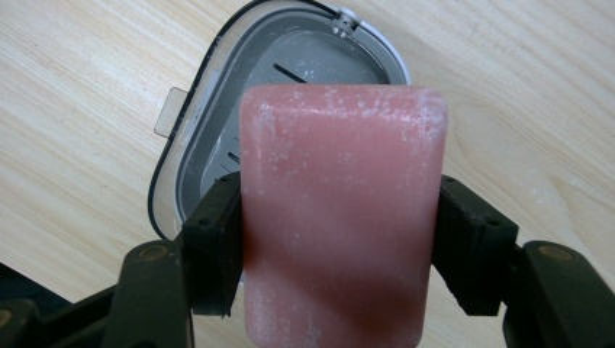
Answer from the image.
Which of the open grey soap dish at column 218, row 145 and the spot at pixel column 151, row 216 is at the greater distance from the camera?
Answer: the spot at pixel column 151, row 216
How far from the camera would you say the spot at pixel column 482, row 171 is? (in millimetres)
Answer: 183 mm
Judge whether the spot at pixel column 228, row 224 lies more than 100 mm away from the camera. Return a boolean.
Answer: false
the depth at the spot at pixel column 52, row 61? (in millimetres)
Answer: 186 mm
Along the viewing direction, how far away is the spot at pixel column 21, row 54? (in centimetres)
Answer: 18.7 cm
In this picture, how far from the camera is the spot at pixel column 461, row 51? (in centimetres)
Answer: 16.7 cm
